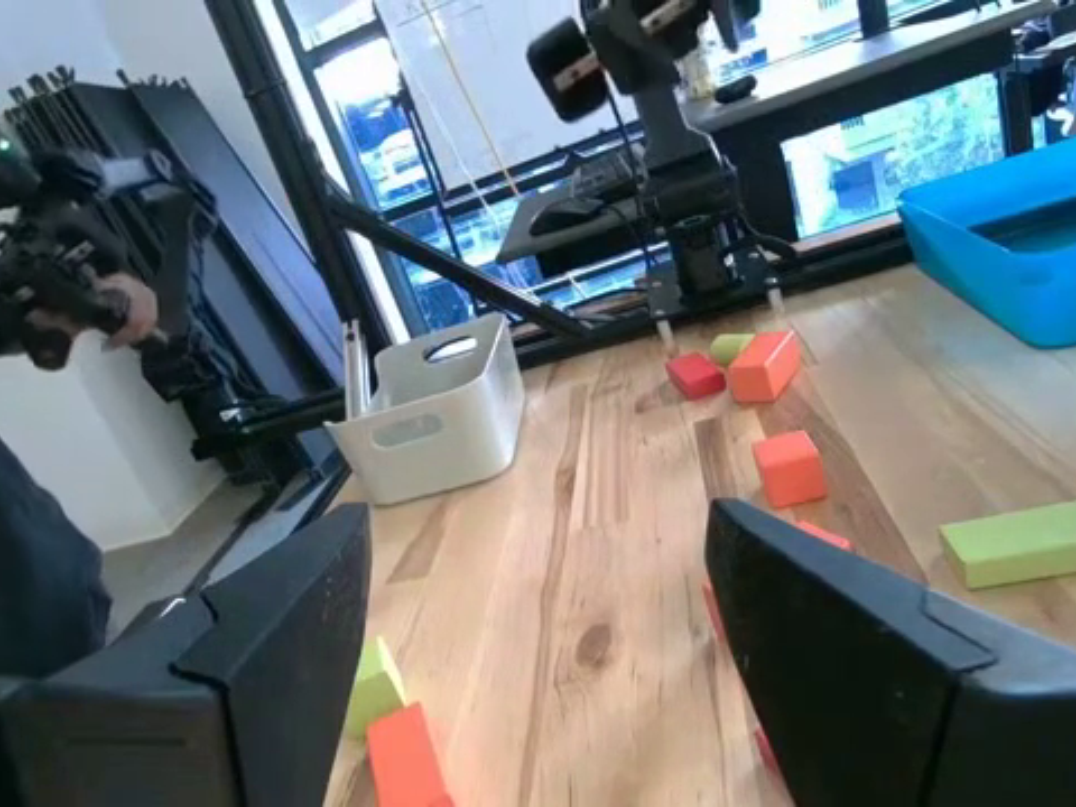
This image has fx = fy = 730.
### How much is the width of the orange-red block at column 765, row 366? Tell me briefly.
The orange-red block at column 765, row 366: about 40 millimetres.

### What is the direct line distance between the white basket at column 431, row 440 and the yellow-green block at column 1059, row 539? Tell me briefly.
Around 379 millimetres, point to point.

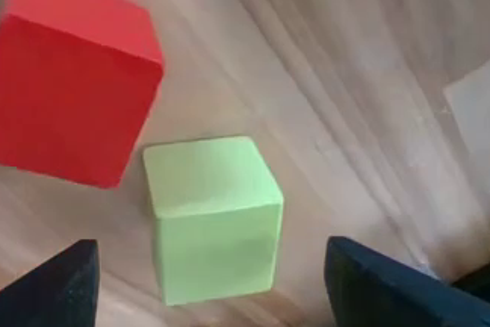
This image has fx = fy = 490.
### How much is the width of the yellow-green block at column 217, row 196? Tell me briefly.
The yellow-green block at column 217, row 196: about 28 millimetres.

### What is the direct line distance between the yellow-green block at column 217, row 196 and the red block at column 76, row 68? Tell me briefly.
Around 44 millimetres, point to point.

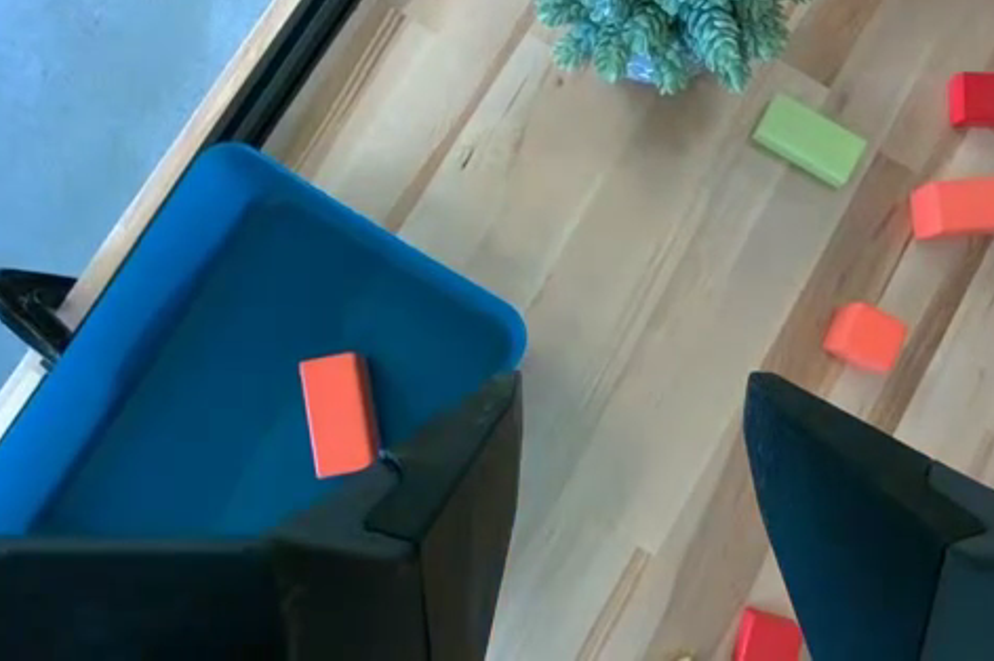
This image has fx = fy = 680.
### What is the direct line distance between the yellow-green block at column 801, row 135 and the orange-red block at column 338, row 396? Tell me briefly.
Around 301 millimetres, point to point.

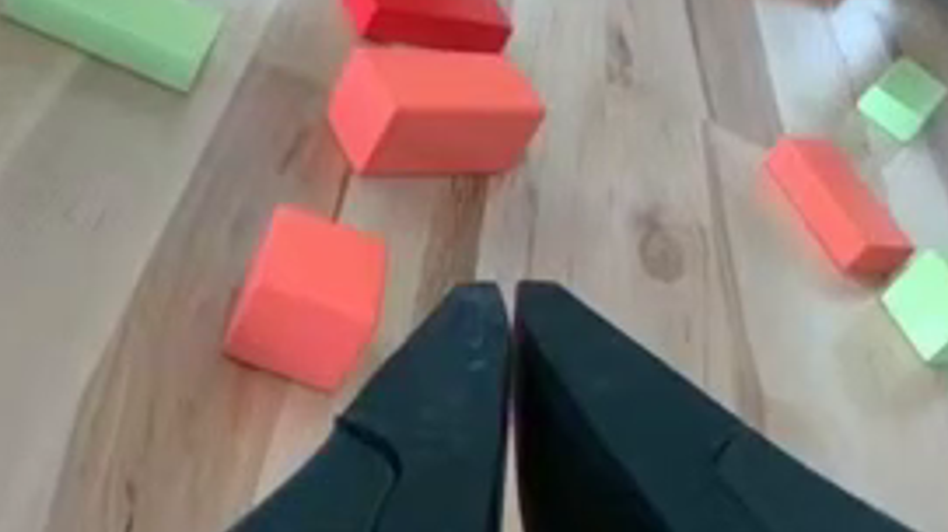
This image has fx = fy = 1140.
### What is the direct line distance between the red block at column 418, row 8 and the orange-red block at column 309, row 309? Tell me briefly.
Around 179 millimetres, point to point.

